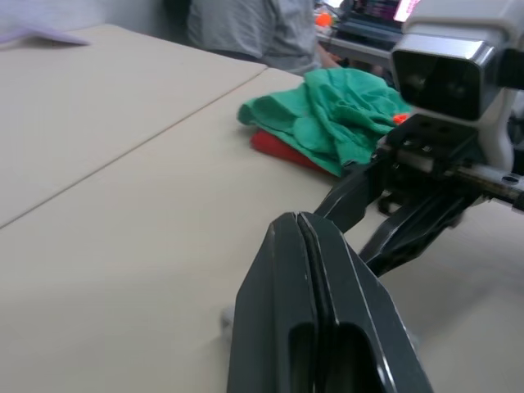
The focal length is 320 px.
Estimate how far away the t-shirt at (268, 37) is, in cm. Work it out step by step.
Real span: about 33.8 cm
Endpoints: (190, 37), (315, 37)
Apparent span = 315 - 190 = 125 px
Depth = focal length * real span / apparent span = 320 * 33.8 / 125 = 86.5 cm
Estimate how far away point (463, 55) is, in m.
0.123
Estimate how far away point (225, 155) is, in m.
0.329
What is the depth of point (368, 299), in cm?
6.2
